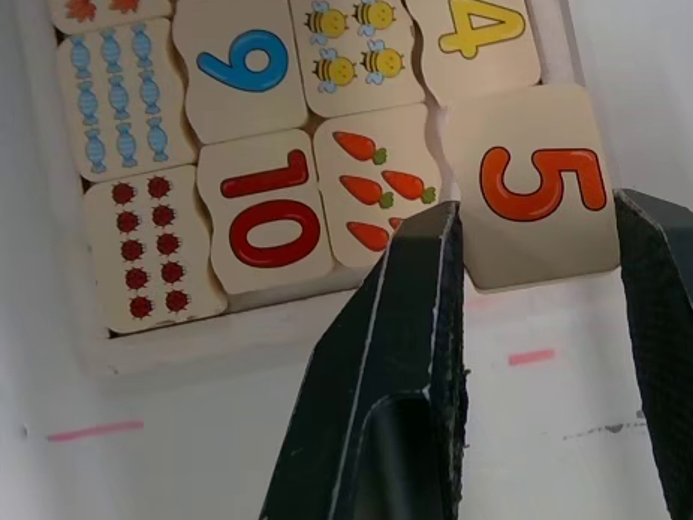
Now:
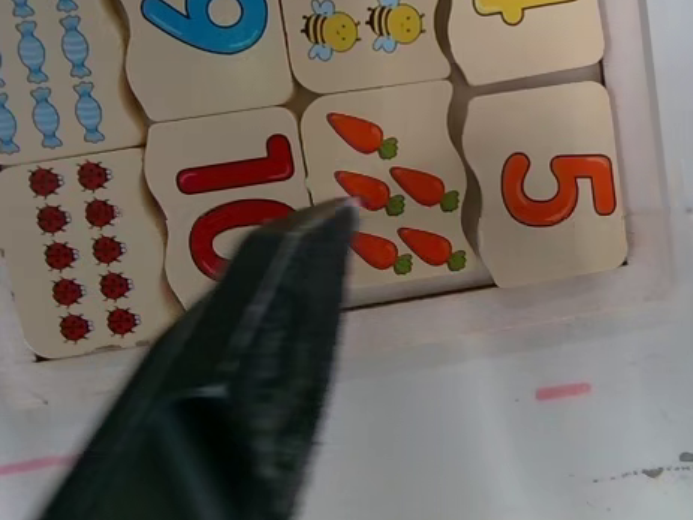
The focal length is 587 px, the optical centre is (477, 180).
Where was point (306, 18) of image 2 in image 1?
[316, 62]
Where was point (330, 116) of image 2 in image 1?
[335, 134]
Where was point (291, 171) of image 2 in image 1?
[306, 177]
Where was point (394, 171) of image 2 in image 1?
[384, 174]
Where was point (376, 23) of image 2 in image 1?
[368, 63]
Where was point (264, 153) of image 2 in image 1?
[285, 164]
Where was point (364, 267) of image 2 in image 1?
[363, 250]
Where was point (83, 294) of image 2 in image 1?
[148, 279]
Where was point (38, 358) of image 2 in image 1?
[112, 335]
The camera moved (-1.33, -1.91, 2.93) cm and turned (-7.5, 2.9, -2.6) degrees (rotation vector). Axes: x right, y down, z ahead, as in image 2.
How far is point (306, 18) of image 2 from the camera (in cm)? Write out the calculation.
In image 1: (316, 62)
Lens distortion: small
Corrected for the turn = (316, 62) rotated by (7.5, -2.9, 2.6) degrees = (285, -32)
Disparity in y = -32 - 18 = -50 px
Pixels from centre = -32 - 180 = -212 px
Depth = (focal length · move down - pixels from centre · move ahead) / disparity = (587 · (-1.91) - (-212) · 2.93) / (-50) = (-1121.17 - (-621.16)) / (-50) = -500.01 / (-50) = 10.0 cm
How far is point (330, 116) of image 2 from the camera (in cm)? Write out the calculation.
In image 1: (335, 134)
Lens distortion: small
Corrected for the turn = (335, 134) rotated by (7.5, -2.9, 2.6) degrees = (304, 47)
Disparity in y = 47 - 116 = -69 px
Pixels from centre = 47 - 180 = -133 px
Depth = (focal length · move down - pixels from centre · move ahead) / disparity = (587 · (-1.91) - (-133) · 2.93) / (-69) = (-1121.17 - (-389.69)) / (-69) = -731.48 / (-69) = 10.6 cm
